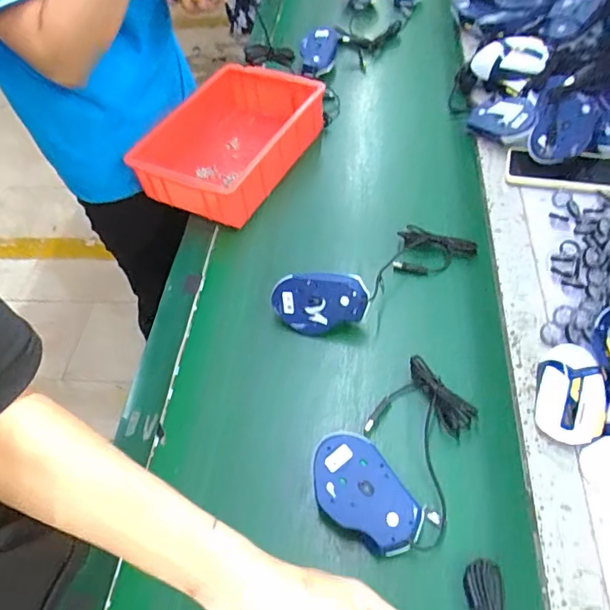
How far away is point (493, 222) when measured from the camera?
2.289 feet

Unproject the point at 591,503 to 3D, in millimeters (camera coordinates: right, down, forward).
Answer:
(276, 190, 473)

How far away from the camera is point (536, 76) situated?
2.645 ft

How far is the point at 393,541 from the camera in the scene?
0.45 metres

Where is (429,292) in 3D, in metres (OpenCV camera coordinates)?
(0.164, -0.017, 0.649)

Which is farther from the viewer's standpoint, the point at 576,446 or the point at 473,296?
the point at 473,296

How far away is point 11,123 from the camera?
2.36 m

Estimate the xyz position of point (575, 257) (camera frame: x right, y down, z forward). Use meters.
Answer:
(0.346, -0.060, 0.631)

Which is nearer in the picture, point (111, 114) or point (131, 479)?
point (131, 479)

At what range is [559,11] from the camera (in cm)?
80.1

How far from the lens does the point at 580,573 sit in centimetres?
44.5

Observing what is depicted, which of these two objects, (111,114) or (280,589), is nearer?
(280,589)

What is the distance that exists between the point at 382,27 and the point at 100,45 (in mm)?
743

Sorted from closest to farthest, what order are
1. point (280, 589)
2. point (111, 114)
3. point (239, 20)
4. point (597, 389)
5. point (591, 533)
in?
point (280, 589) < point (591, 533) < point (597, 389) < point (111, 114) < point (239, 20)

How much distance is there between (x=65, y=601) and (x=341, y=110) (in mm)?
804

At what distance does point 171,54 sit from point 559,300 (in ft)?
2.18

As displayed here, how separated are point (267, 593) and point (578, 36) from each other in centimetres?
89.1

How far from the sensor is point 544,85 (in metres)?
0.78

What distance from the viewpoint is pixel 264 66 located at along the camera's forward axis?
2.730ft

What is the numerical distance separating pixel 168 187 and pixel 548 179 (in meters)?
0.55

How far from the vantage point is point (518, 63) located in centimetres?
80.9

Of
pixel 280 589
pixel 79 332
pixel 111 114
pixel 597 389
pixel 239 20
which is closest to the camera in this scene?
pixel 280 589

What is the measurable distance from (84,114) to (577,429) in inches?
28.42
